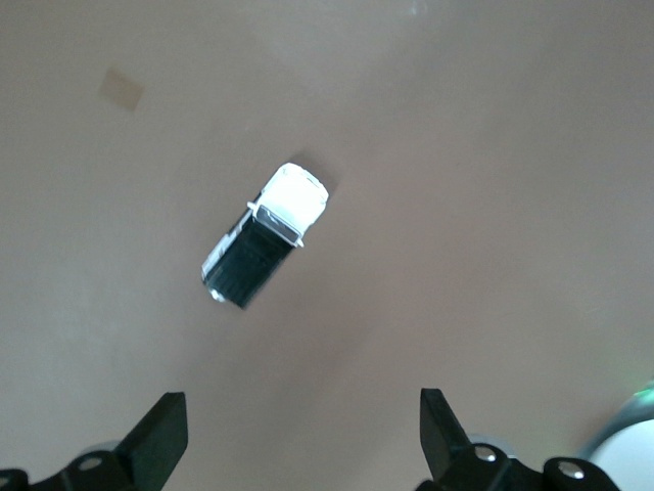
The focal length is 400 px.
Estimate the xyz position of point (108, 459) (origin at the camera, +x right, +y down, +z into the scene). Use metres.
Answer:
(-0.060, 0.057, 0.106)

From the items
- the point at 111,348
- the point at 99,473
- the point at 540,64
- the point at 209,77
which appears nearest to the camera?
the point at 99,473

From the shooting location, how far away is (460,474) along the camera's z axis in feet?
0.315

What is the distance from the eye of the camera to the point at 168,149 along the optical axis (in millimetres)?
327

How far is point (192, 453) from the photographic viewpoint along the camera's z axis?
0.423 meters

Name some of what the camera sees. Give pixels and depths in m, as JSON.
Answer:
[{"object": "jeep", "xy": [266, 235], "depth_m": 0.321}]

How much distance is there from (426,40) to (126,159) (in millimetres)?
266

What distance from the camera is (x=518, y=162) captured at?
363 millimetres

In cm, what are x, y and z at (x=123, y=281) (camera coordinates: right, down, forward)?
(-18.7, 2.9, 35.7)

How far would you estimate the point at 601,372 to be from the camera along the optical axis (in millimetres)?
455

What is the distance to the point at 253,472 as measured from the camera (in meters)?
0.440

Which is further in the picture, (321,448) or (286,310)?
(321,448)

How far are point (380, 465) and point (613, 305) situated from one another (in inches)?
12.45

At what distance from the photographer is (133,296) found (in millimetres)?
362

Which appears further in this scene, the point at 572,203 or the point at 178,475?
the point at 178,475

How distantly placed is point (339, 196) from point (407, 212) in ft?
0.213

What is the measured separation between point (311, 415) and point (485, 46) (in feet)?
1.286

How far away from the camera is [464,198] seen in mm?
369
